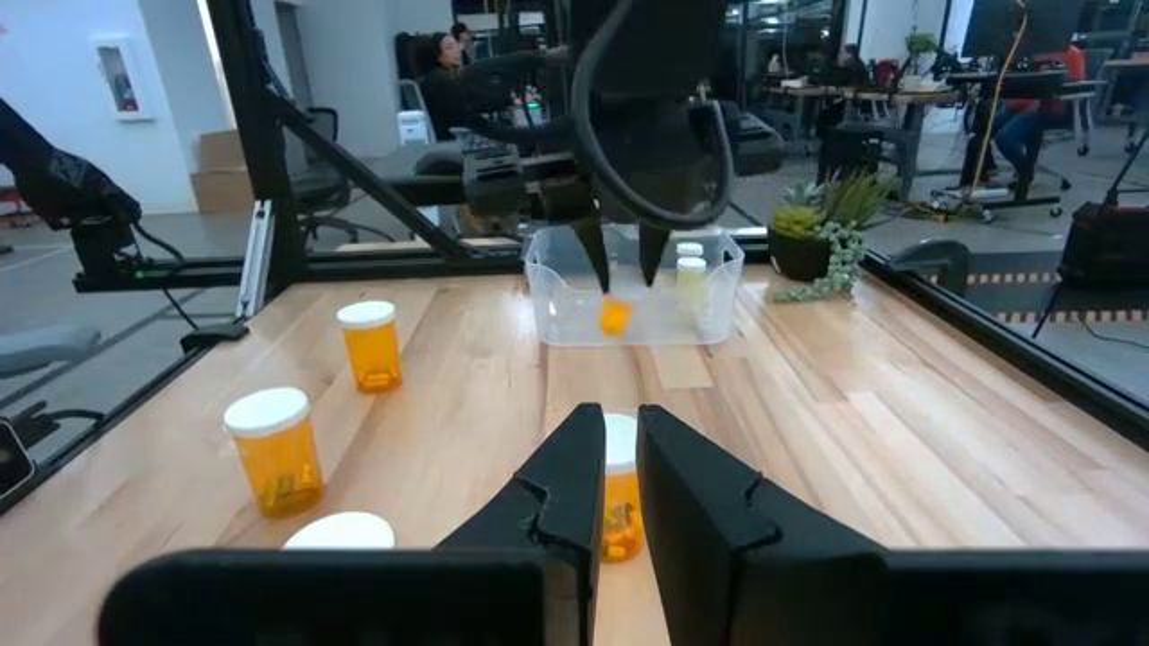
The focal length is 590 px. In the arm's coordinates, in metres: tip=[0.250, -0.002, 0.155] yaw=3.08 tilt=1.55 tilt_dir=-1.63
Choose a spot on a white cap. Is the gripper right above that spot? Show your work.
White cap: pixel (273, 410)
Where the gripper would land: below the image
Error right in the image ≈ -0.182 m
Error up in the image ≈ 0.195 m
Image right, in the arm's axes = (cos(yaw), sin(yaw)) = (cos(3.08), sin(3.08)) = (-0.998, 0.062)
Image up, in the arm's axes = (-sin(yaw), cos(yaw)) = (-0.062, -0.998)
Move = error right × image right + error up × image up = -0.182 × (-0.998, 0.062) + 0.195 × (-0.062, -0.998) = (0.170, -0.206) m
Goal = tip + move = (0.250, -0.002) + (0.170, -0.206) = (0.420, -0.208) m
Length of the move = √(0.170² + (-0.206)²) = 0.267 m
Lined up (within 0.02 m)? 0.267 ≥ 0.02, so no
